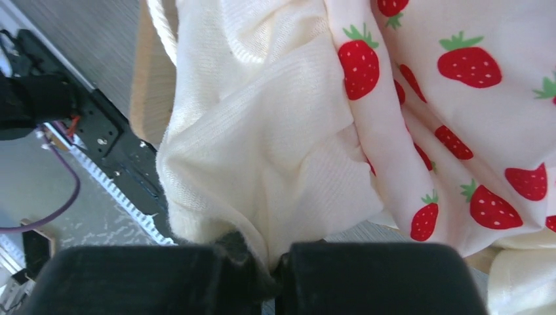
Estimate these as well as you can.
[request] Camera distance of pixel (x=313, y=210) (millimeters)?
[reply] 78mm.
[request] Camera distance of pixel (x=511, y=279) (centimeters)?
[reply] 17.4cm.
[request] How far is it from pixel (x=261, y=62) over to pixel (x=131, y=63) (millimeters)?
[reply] 349mm.
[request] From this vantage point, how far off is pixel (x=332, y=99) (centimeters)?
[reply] 7.8cm.
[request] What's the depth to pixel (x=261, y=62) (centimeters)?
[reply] 8.1cm.
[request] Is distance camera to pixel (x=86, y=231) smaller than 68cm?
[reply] Yes.
